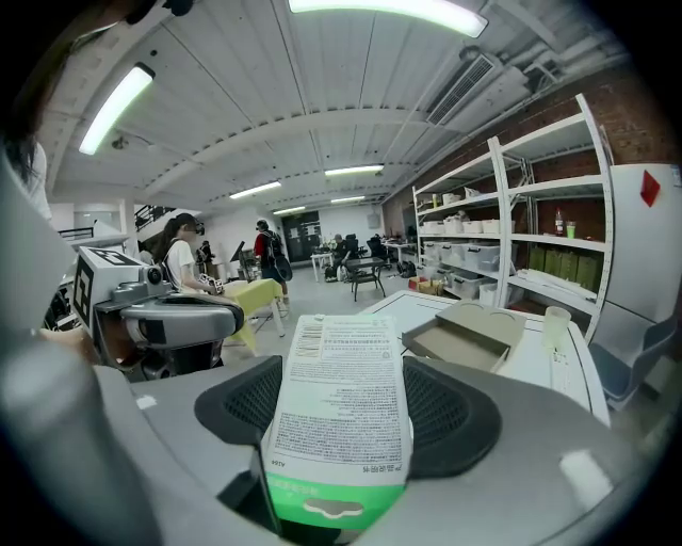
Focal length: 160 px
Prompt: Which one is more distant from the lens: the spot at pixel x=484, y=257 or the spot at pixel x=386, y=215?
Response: the spot at pixel x=386, y=215

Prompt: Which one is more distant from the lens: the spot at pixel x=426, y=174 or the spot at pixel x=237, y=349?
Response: the spot at pixel x=426, y=174

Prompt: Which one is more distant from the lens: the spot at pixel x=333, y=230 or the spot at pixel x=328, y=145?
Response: the spot at pixel x=333, y=230

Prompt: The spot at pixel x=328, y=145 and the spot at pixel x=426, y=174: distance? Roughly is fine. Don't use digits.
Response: eight feet

